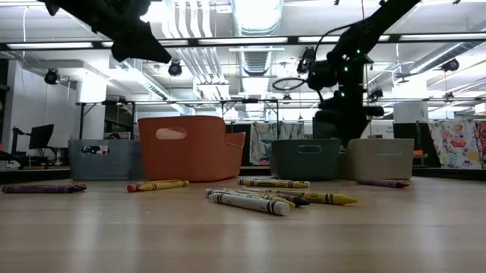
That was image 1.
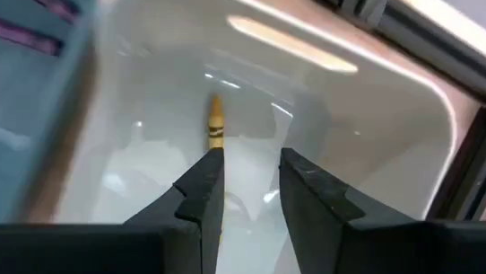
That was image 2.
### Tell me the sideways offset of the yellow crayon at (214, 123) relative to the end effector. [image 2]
2.0 cm to the left, approximately.

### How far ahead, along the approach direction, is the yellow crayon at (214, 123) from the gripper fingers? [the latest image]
6.2 cm more.

